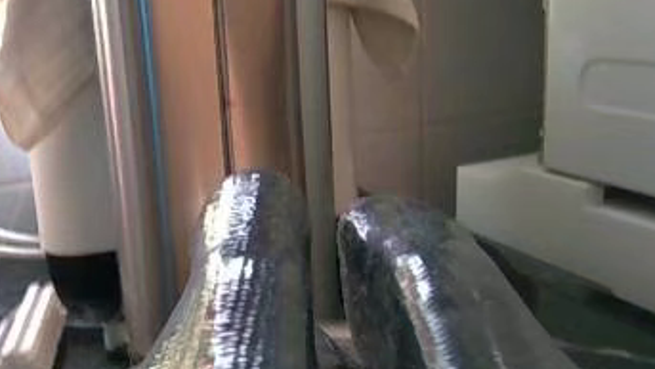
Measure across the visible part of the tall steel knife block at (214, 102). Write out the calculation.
Real size ≈ 10.7 cm
Opposite edges: (105, 111), (328, 93)
Size in pixels = √((328 - 105)² + (111 - 93)²) = 224 px
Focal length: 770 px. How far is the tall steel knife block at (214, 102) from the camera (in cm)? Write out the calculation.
Depth = focal length · real size / size in pixels = 770 · 10.7 / 224 = 36.8 cm
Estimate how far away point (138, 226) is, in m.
0.37
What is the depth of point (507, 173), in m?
0.56
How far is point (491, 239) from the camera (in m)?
0.58
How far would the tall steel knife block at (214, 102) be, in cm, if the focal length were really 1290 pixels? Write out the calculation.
Depth = focal length · real size / size in pixels = 1290 · 10.7 / 224 = 61.6 cm
